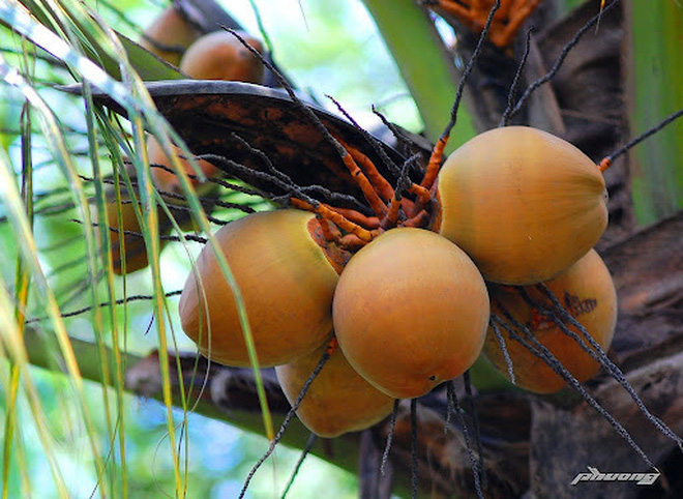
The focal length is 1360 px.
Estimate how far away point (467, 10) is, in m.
2.127
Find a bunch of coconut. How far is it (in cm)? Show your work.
Position in the image: (418, 286)
Edges: (198, 342), (601, 233)
Apparent span = √((601 - 198)² + (342 - 233)²) = 417 px
Physical span ≈ 47.9 cm
Distance = focal length × physical span / apparent span = 1360 × 47.9 / 417 = 156.2 cm
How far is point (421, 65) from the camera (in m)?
2.108
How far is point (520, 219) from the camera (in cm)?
153.8
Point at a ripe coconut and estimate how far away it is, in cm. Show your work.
Position in the image: (410, 311)
Edges: (406, 398), (414, 230)
Apparent span = √((414 - 406)² + (398 - 230)²) = 168 px
Physical span ≈ 18.5 cm
Distance = focal length × physical span / apparent span = 1360 × 18.5 / 168 = 149.8 cm
